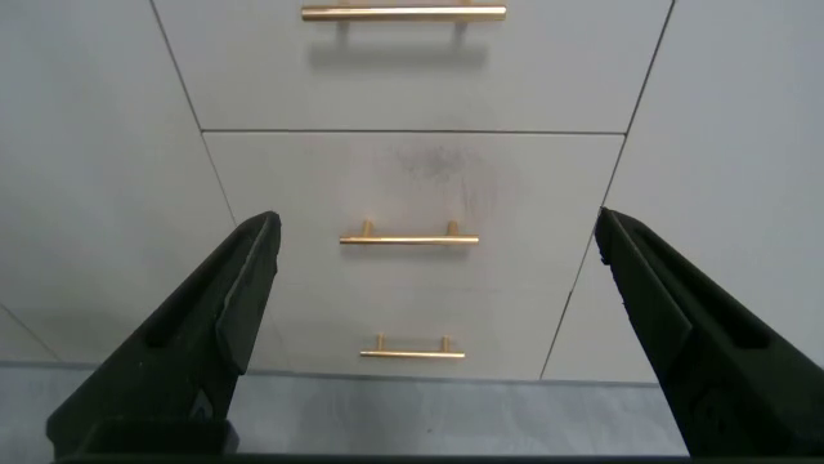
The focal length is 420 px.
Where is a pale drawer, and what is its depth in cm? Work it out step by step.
Pixel: (542, 71)
Edges: (179, 66), (648, 66)
Apparent span = 648 − 179 = 469 px
Real span ≈ 39.8 cm
Distance = focal length × real span ÷ apparent span = 420 × 39.8 ÷ 469 = 35.6 cm
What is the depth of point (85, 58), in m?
0.360
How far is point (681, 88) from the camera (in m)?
0.362
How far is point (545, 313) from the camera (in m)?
0.584
